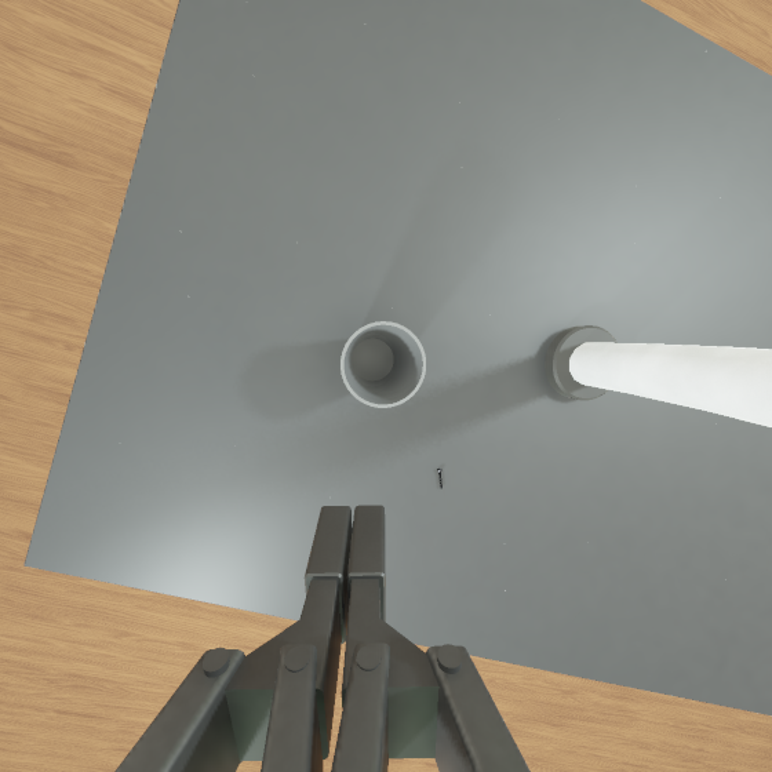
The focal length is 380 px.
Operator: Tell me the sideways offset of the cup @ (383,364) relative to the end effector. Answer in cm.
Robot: Right by 1.0 centimeters
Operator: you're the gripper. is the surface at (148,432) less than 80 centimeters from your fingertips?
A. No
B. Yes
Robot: B
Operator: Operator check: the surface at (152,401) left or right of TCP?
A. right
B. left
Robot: B
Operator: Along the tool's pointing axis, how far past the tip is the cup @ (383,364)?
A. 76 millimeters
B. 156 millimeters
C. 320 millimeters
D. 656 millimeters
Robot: C
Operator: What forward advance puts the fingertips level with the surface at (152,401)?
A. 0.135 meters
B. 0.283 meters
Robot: B
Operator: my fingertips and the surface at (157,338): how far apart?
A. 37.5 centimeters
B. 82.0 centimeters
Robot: A
